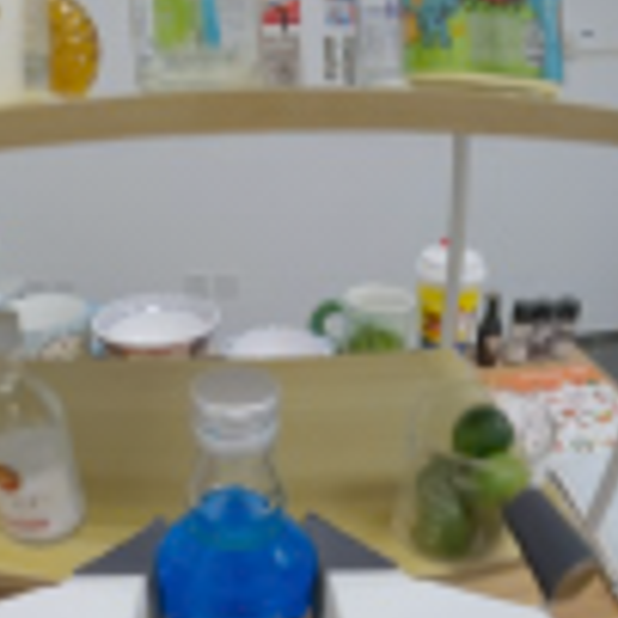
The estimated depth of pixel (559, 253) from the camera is 223 cm.
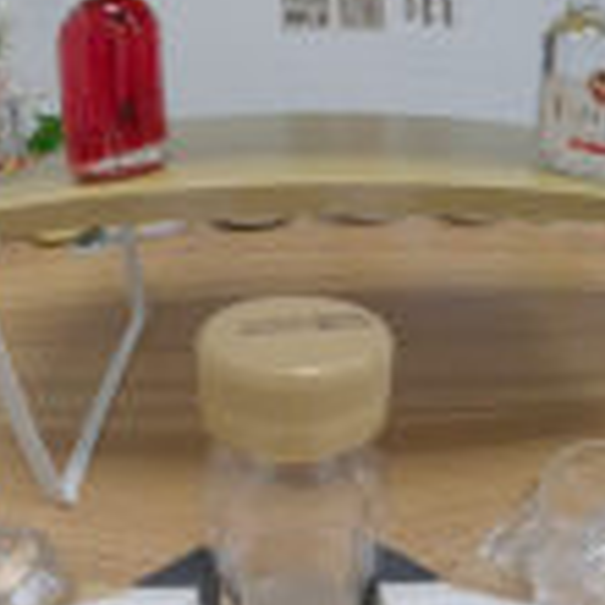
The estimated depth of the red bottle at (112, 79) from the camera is 14 cm.
